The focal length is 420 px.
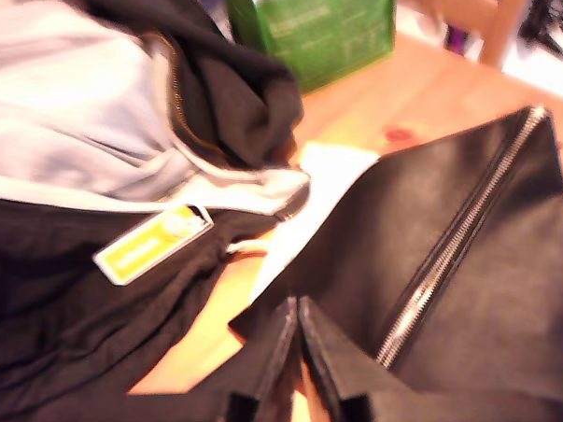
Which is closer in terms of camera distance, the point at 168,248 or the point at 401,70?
the point at 168,248

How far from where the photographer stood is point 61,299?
0.374 meters

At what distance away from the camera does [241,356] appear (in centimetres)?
9.3

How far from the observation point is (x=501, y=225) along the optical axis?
274mm

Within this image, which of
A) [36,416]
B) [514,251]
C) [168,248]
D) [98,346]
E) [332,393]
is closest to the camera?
[332,393]

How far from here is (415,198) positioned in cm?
29.1

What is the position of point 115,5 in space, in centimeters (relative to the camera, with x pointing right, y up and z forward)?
(-14.4, 17.8, 37.2)

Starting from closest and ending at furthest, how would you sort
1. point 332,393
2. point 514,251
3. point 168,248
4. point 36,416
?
point 332,393, point 514,251, point 36,416, point 168,248

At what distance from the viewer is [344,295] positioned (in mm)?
295

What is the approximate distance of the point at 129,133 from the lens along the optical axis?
0.371 meters

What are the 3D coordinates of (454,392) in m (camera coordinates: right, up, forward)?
(0.104, -0.109, 0.252)

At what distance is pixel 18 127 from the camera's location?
0.319 m

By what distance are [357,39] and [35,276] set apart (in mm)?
406

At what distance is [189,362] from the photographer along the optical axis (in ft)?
1.121

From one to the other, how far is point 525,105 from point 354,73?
0.195 metres

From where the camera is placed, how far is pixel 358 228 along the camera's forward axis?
30.5 cm

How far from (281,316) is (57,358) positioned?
0.293 meters

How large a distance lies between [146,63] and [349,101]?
0.770 ft

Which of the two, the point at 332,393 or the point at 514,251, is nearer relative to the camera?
the point at 332,393

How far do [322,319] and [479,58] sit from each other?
1.934ft

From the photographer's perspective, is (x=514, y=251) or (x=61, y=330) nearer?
(x=514, y=251)

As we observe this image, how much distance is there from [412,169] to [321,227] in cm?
8.6

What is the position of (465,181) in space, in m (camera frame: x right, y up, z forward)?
(0.124, 0.020, 0.285)
